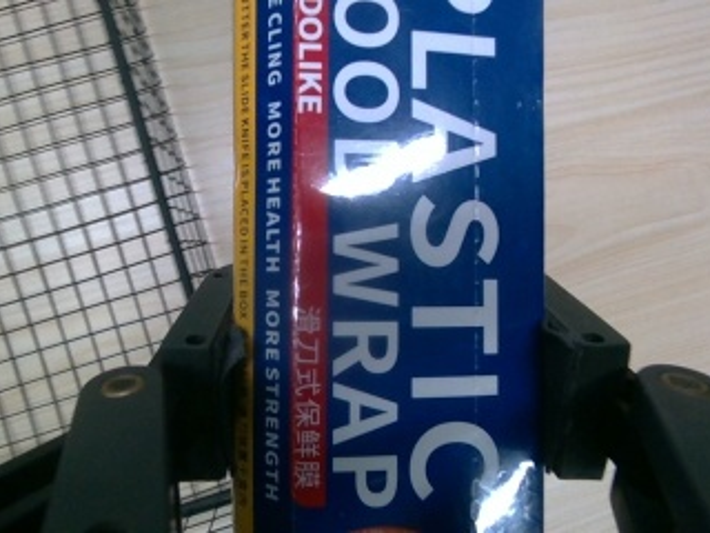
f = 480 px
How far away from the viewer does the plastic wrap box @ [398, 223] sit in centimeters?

The range from the camera to the plastic wrap box @ [398, 223] is 7.6 centimeters.

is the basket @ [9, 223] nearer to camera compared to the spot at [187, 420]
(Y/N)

N.

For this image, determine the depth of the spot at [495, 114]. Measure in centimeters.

Measured from the camera, the spot at [495, 114] is 8.0 centimeters away.

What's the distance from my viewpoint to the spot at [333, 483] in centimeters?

The spot at [333, 483] has a depth from the camera of 7.4 centimeters.

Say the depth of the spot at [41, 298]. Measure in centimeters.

The spot at [41, 298] appears at a camera distance of 22.0 centimeters.

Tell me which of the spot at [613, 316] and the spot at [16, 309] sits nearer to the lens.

Of the spot at [613, 316] and the spot at [16, 309], the shallower in depth is the spot at [16, 309].

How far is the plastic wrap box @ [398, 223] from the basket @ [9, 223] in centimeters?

The vector from the plastic wrap box @ [398, 223] to the basket @ [9, 223] has a length of 21.9 centimeters.

